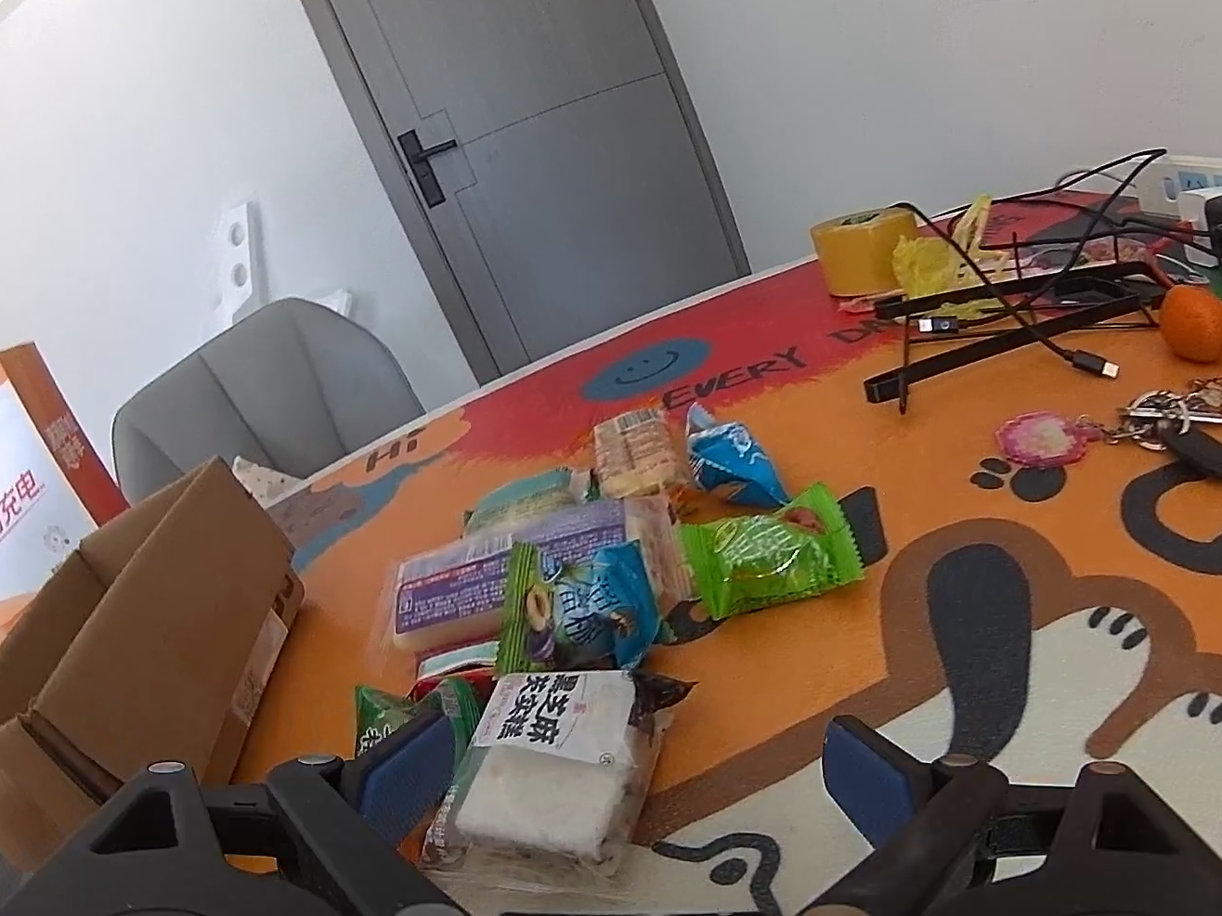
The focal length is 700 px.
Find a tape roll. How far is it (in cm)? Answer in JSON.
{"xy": [854, 247], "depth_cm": 42.4}
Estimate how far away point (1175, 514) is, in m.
0.194
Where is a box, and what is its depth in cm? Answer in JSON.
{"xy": [148, 649], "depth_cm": 23.0}
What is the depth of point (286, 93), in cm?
138.9
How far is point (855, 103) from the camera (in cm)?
94.5
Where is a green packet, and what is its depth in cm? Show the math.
Pixel: (761, 561)
Endpoints: (695, 576), (849, 529)
Size in pixels = sqrt((849 - 695)**2 + (576 - 529)**2) = 161 px
Actual size ~ 5.6 cm
Distance from the camera = focal length * actual size / size in pixels = 700 * 5.6 / 161 = 24.3 cm
